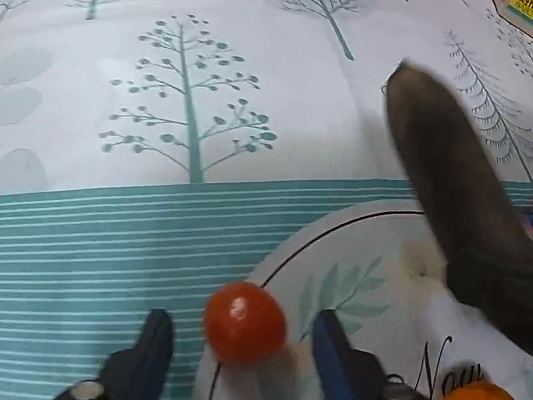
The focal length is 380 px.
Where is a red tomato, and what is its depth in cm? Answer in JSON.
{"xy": [244, 320], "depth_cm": 11.8}
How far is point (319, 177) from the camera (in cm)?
17.0
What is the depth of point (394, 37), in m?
0.23
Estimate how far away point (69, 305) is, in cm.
13.5
